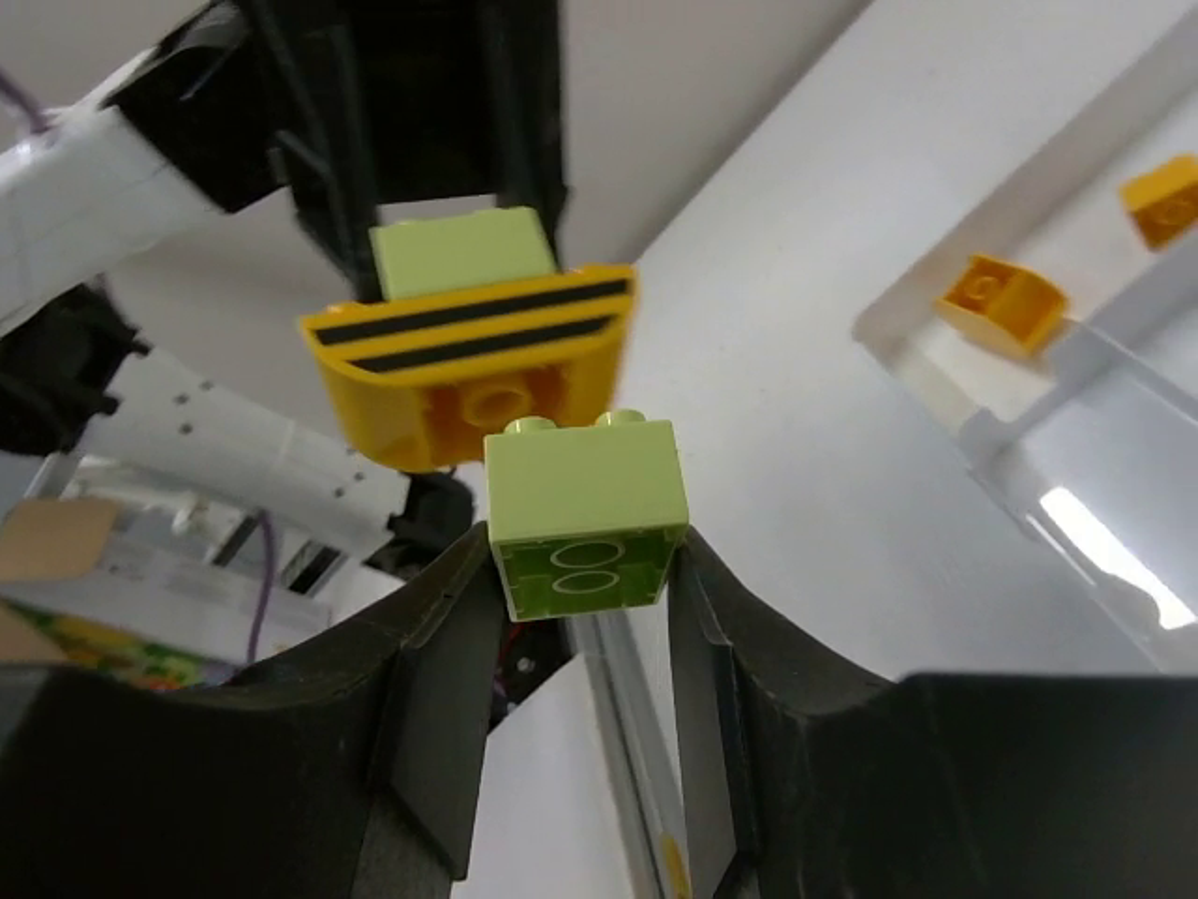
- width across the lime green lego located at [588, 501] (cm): 3.2
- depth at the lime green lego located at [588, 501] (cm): 11.9
